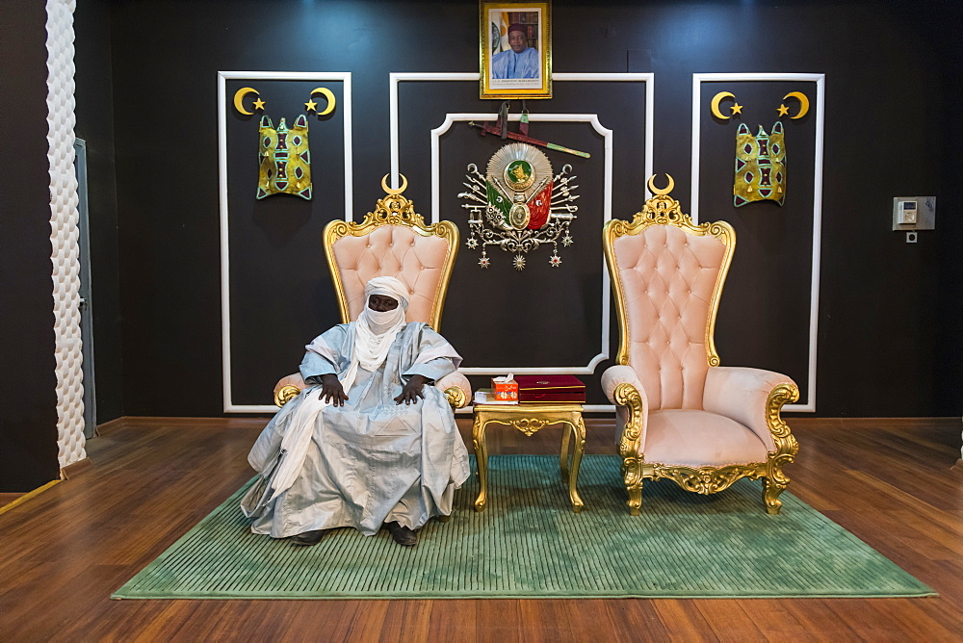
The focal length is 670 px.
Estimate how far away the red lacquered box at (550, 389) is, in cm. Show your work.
Edge pixels: (518, 389), (585, 389)
True size ≈ 29.7 cm
Size in pixels = 585 - 518 = 67 px
Distance from the camera = focal length × true size / size in pixels = 670 × 29.7 / 67 = 297.0 cm
